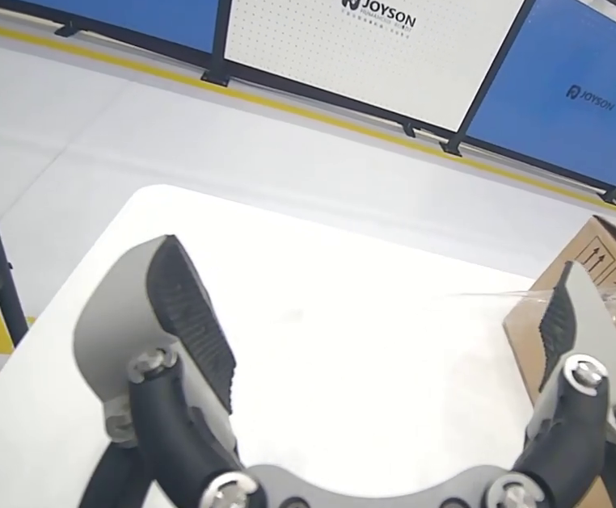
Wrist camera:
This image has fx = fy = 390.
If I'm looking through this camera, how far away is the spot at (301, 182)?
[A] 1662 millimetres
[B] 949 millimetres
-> [A]
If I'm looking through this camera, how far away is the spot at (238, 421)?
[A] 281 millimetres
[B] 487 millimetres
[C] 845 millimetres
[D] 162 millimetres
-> [A]
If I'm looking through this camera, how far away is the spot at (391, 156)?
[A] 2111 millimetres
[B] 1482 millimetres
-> [A]
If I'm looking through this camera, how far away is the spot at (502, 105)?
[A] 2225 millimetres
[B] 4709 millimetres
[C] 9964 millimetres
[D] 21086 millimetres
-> [A]
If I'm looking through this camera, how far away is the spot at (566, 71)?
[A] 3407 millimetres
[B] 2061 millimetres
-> [B]
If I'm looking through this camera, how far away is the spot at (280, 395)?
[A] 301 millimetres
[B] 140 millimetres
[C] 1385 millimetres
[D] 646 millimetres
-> [A]
